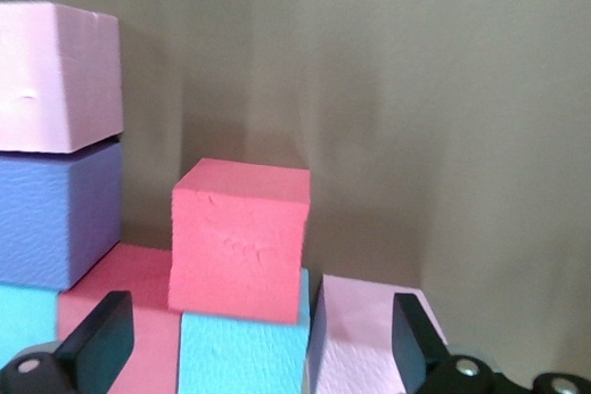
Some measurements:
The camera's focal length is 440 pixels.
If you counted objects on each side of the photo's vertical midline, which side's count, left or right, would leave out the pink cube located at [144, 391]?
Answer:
right
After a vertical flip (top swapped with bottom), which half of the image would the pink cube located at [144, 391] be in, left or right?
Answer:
left
